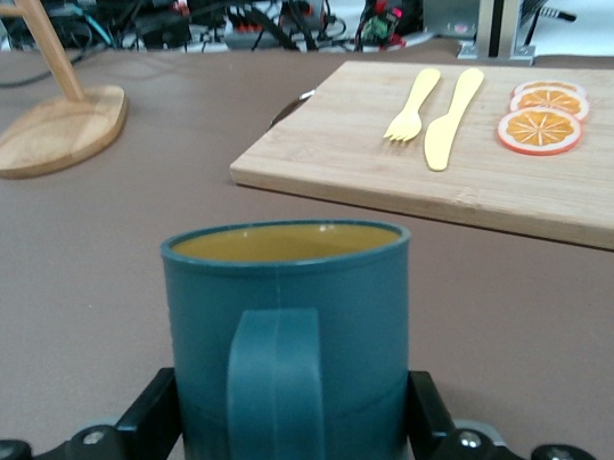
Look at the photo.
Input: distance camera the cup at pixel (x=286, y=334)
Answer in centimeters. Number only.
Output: 10
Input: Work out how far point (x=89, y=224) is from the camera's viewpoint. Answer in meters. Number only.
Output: 0.36
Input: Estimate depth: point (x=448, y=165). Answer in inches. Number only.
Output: 12
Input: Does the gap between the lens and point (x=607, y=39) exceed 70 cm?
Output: No.
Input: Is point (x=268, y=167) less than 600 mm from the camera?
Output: Yes.
